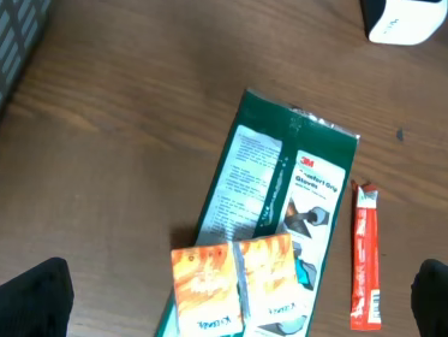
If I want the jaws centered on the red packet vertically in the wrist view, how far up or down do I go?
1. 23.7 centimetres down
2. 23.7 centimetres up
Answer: 1.
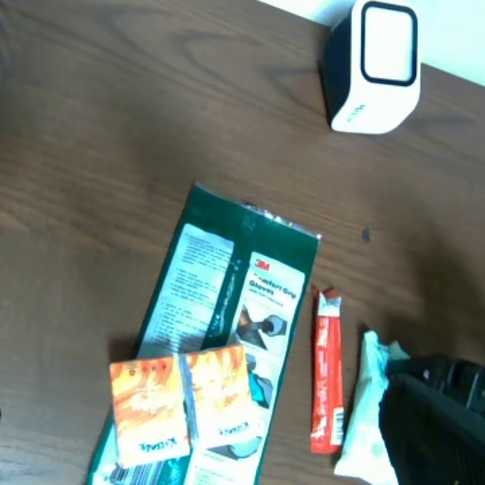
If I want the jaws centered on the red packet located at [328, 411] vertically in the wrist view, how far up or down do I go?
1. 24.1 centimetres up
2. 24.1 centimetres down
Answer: 2.
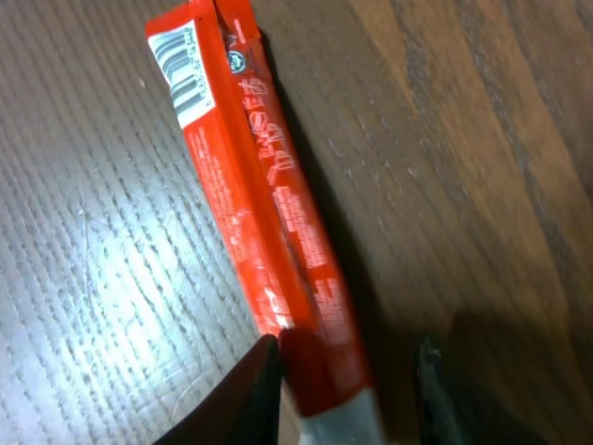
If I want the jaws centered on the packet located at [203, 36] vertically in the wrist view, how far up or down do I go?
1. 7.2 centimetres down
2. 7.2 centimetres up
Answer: 2.
